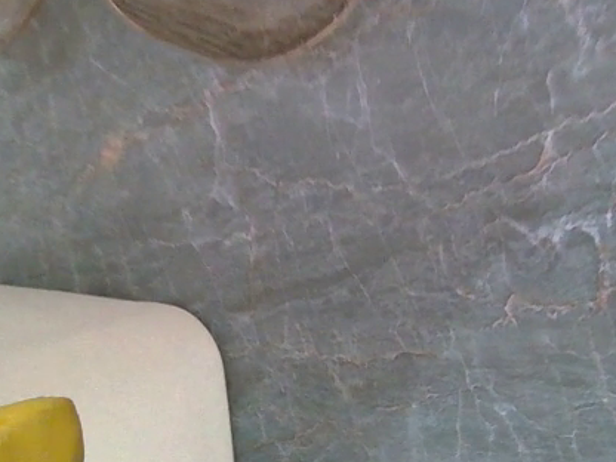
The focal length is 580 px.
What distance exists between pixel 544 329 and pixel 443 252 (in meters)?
0.043

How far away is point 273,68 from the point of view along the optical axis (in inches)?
9.09

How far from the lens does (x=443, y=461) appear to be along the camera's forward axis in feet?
0.706

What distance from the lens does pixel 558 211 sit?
0.603 ft

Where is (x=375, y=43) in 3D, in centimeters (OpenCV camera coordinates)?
(2.5, -6.9, 20.8)

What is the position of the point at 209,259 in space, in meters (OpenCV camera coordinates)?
(-0.042, 0.012, 0.258)

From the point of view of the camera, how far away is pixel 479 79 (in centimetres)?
19.1

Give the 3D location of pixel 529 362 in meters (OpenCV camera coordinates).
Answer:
(0.077, 0.045, 0.195)

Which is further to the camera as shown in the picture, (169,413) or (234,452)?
(234,452)

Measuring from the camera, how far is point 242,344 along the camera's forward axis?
0.255 m

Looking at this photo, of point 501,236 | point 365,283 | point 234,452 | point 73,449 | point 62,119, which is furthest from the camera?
point 62,119

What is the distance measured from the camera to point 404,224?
211 millimetres

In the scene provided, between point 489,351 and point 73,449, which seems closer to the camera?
point 73,449

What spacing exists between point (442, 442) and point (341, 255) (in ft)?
0.261

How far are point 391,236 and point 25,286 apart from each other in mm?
208

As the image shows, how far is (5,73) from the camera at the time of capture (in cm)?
30.9

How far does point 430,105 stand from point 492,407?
4.34 inches

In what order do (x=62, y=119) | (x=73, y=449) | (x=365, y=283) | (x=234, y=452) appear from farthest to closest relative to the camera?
(x=62, y=119) → (x=234, y=452) → (x=365, y=283) → (x=73, y=449)

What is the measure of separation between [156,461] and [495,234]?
0.145 m

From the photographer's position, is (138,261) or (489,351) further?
(138,261)

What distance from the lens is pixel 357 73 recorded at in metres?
0.213

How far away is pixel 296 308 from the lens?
9.40 inches

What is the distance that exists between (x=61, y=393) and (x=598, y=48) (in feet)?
0.663
